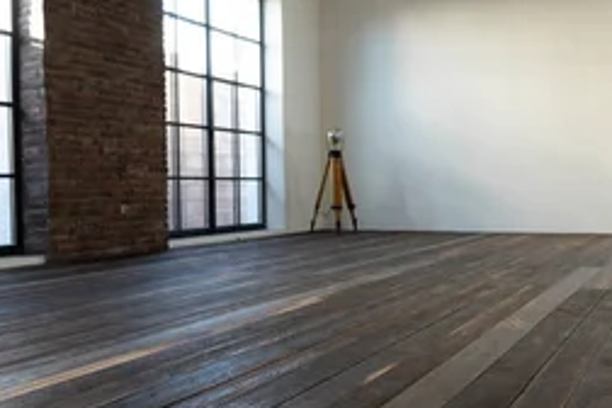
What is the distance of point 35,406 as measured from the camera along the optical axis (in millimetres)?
1550

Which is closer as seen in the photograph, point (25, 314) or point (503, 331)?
point (503, 331)

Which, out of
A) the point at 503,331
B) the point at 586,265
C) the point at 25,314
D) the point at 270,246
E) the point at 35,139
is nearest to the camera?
the point at 503,331

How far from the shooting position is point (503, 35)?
713 cm

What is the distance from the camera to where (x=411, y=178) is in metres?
7.63

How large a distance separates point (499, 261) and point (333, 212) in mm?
3721

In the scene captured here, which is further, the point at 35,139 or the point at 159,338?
the point at 35,139

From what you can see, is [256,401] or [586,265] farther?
[586,265]

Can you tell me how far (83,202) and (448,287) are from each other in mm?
2903

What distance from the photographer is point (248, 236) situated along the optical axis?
7.00m

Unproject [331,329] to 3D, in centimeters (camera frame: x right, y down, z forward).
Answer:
(9, 42, 229)

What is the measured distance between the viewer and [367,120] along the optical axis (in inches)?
309

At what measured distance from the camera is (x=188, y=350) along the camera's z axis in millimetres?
2044

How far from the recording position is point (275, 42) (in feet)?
24.5

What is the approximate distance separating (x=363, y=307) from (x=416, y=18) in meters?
5.57

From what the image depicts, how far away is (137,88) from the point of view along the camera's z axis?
5.45 meters

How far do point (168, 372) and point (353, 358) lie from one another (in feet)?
1.62

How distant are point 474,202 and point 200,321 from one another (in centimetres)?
526

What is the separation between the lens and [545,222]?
688cm

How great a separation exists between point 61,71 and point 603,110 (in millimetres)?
4943

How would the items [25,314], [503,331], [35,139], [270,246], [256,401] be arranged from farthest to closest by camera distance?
[270,246]
[35,139]
[25,314]
[503,331]
[256,401]

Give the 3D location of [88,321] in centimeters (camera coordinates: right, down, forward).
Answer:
(-79, 43, 255)

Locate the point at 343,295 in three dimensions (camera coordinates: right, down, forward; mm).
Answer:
(168, 396, 2993)
